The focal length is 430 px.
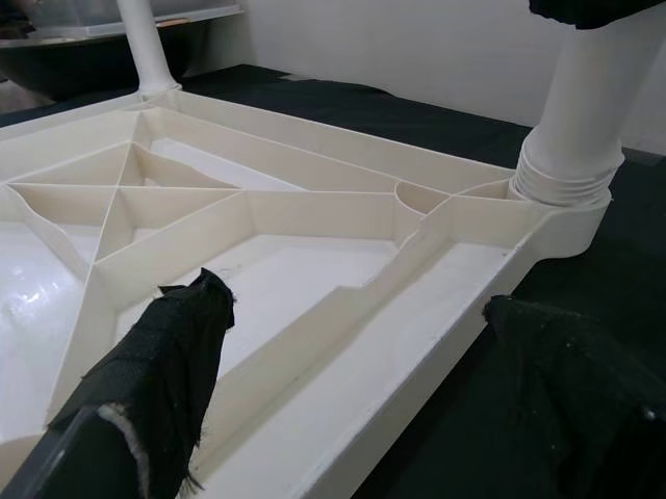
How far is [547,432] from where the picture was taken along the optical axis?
0.241 feet

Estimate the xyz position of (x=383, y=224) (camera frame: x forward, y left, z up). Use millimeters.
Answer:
(239, -30, 15)

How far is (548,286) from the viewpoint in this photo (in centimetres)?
21.5

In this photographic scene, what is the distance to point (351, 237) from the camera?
0.245 m

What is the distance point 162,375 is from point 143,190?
0.224 m

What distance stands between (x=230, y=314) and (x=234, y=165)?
0.273 meters

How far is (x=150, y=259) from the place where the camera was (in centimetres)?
22.1

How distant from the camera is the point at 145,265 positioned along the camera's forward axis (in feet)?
0.720

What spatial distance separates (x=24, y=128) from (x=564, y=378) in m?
0.469

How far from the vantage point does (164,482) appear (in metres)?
0.067

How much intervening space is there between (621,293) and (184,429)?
219 mm

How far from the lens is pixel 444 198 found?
0.234 meters

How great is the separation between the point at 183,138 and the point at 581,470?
406mm

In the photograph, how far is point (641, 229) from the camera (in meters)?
0.252

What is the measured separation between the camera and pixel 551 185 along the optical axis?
214mm

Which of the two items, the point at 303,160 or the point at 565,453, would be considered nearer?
the point at 565,453

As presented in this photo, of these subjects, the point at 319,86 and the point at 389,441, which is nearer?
the point at 389,441

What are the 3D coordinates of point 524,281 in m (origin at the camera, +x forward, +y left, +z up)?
(0.220, -0.102, -0.016)

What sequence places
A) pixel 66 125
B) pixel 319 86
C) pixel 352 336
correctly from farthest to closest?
1. pixel 319 86
2. pixel 66 125
3. pixel 352 336

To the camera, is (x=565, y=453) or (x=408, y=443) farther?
(x=408, y=443)

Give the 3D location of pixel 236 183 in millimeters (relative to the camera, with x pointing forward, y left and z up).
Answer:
(330, 73, 52)

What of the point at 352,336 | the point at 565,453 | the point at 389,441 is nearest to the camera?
the point at 565,453

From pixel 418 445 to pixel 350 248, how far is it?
11.5 cm
